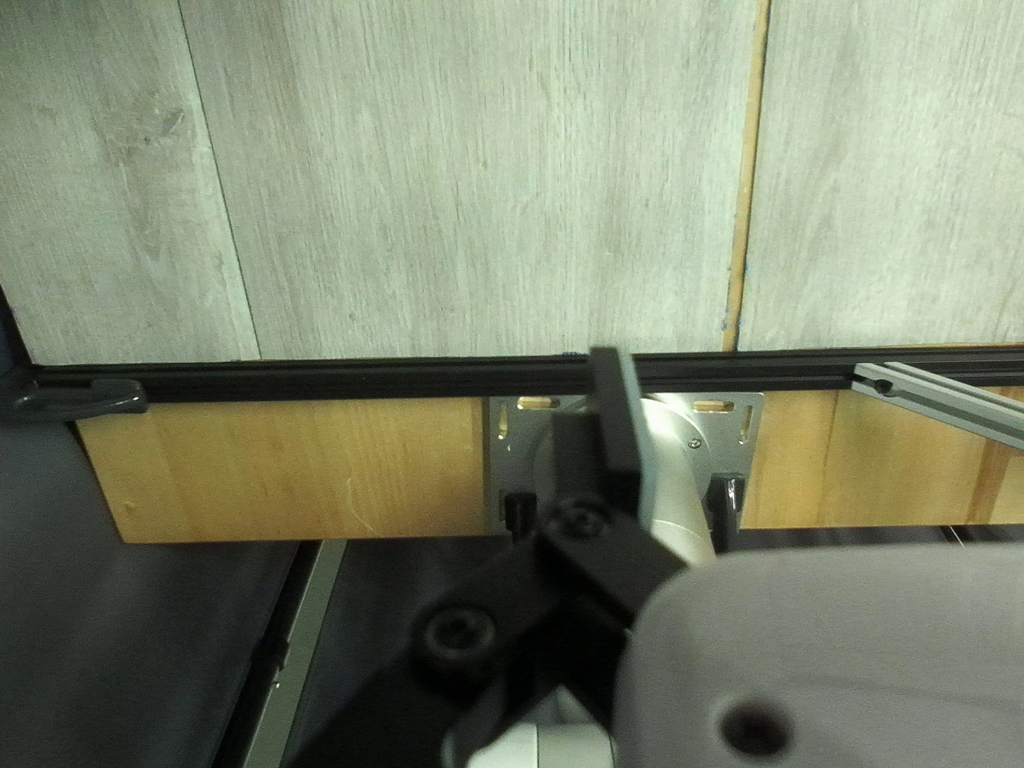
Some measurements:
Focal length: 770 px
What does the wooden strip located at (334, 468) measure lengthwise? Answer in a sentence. It measures roughly 28.4 cm.
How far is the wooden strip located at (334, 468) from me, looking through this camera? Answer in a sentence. I'd estimate 55.6 cm.
